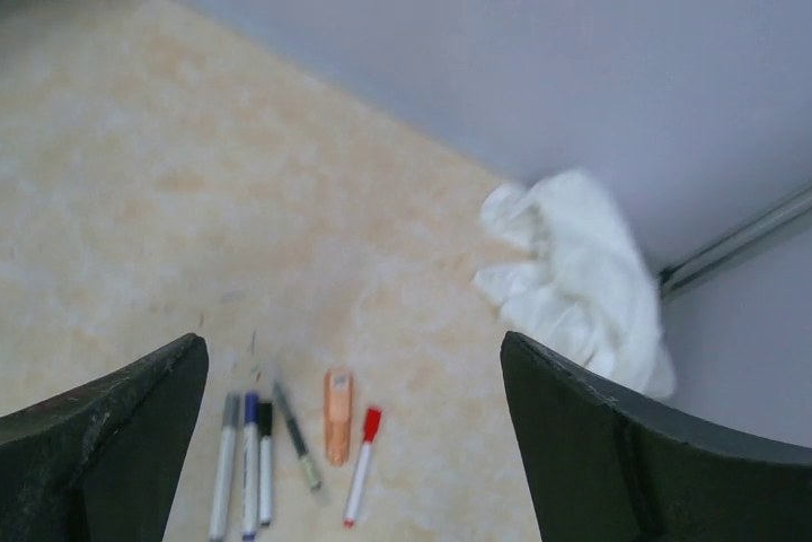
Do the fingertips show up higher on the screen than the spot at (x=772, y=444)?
Yep.
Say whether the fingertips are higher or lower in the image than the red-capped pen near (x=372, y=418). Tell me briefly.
The fingertips are higher in the image.
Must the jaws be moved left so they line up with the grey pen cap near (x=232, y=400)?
yep
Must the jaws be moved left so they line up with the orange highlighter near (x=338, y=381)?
yep
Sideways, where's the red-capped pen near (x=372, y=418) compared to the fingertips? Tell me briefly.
For the red-capped pen near (x=372, y=418): 0.9 cm to the right.
